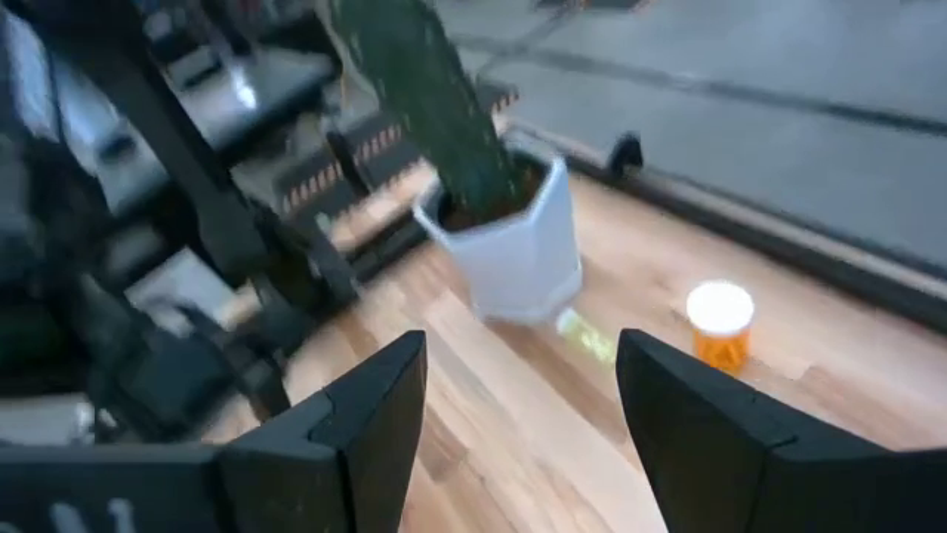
To shift a digital zoom from framing the small yellow-green vial at column 591, row 339 to framing the cactus at column 431, row 104, which horizontal direction must the view pan in the image, left or right?
1: left
2: right
Answer:
1
If a horizontal line swept down the image from its top edge, which would it touch first, the small yellow-green vial at column 591, row 339 or the cactus at column 431, row 104?
1: the small yellow-green vial
2: the cactus
Answer:
2
Reading the image from right to left, which do you come to first, the cactus at column 431, row 104 or the small yellow-green vial at column 591, row 339?
1: the cactus
2: the small yellow-green vial
Answer:
2
